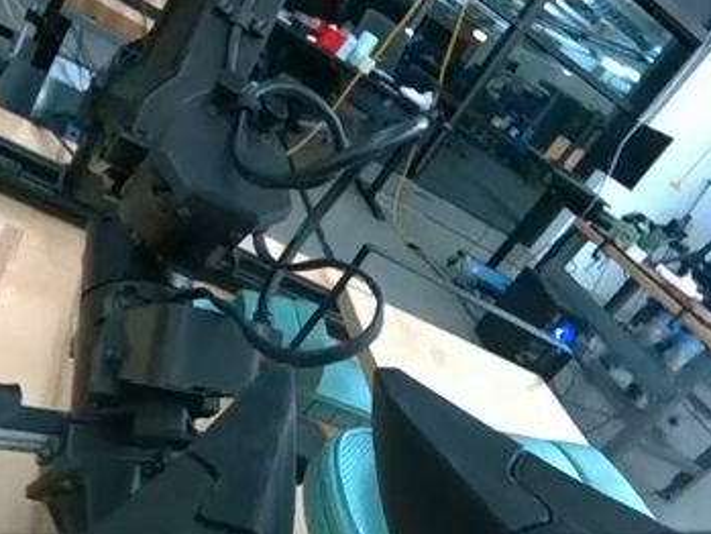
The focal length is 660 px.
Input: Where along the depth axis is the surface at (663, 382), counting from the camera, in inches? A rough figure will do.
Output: roughly 127 inches
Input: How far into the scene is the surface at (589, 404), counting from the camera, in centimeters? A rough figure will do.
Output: roughly 355 centimeters
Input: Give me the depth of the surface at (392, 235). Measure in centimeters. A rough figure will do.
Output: roughly 446 centimeters
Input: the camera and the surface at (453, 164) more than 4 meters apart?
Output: yes
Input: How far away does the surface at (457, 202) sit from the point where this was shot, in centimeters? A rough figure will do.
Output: roughly 529 centimeters
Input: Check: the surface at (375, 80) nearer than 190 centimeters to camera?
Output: no
